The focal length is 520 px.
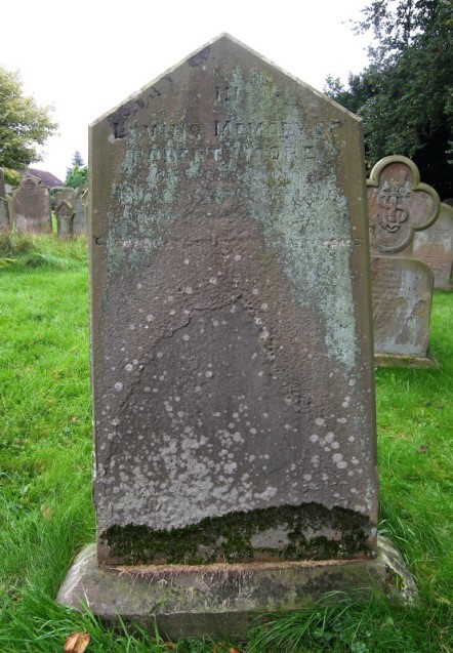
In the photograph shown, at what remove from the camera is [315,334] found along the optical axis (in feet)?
6.77

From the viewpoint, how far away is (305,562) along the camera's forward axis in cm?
213

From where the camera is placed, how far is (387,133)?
53.2 ft

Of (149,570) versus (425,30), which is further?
(425,30)

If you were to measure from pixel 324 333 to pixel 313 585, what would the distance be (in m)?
0.98

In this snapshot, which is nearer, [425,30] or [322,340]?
[322,340]

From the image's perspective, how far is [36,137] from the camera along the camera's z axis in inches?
1261

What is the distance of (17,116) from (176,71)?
109ft

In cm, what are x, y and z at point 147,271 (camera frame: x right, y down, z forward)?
(-31, -21, 202)

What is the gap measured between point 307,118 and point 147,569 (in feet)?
6.12

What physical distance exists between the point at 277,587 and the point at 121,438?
2.75ft

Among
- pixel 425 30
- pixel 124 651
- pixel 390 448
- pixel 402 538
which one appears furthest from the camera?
pixel 425 30

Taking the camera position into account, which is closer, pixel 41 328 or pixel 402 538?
pixel 402 538

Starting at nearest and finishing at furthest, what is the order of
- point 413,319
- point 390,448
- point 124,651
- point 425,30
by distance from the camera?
1. point 124,651
2. point 390,448
3. point 413,319
4. point 425,30

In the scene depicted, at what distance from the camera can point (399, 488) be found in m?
3.03

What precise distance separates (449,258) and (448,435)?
25.2 ft

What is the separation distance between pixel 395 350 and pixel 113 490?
4.16 meters

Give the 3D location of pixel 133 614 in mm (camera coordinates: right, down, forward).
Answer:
(-347, 1077, 1956)

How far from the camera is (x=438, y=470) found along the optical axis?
3.28 m

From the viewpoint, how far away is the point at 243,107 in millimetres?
1951

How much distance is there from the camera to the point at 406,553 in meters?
2.34

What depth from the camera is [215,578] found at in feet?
6.77

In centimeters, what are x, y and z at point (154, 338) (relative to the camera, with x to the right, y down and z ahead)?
(-28, 5, 206)
